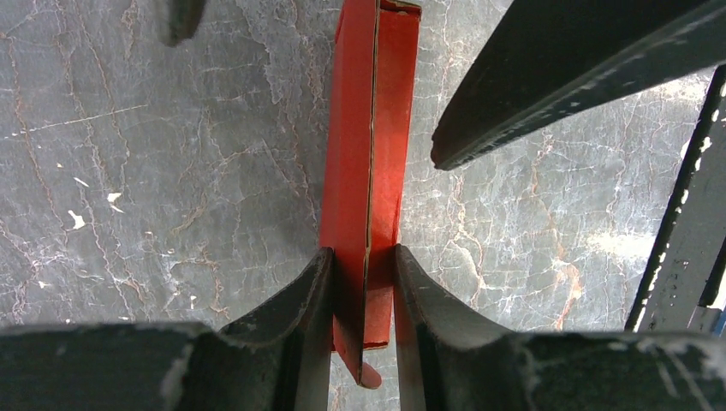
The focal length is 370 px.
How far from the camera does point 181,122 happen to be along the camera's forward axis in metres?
0.196

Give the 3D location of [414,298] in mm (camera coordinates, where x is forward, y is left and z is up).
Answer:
(91, -11, -23)

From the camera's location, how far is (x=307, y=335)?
72 mm

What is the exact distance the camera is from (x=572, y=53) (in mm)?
76

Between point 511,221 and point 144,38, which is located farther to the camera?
point 511,221

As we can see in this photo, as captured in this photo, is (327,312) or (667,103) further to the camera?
(667,103)

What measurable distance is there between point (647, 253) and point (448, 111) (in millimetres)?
212

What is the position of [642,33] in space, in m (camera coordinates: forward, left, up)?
(0.064, -0.048, 0.030)

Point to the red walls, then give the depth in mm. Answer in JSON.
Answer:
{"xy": [368, 128], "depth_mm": 117}

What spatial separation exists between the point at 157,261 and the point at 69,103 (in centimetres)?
9.4

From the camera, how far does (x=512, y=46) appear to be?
0.310ft

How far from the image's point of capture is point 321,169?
208 mm

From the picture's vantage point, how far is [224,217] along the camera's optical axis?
211mm

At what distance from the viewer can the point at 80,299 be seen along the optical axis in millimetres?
216

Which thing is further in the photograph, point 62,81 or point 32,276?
point 32,276

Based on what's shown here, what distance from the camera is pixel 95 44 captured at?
0.601ft

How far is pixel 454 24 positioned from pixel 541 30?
122mm

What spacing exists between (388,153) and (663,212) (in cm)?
21.0
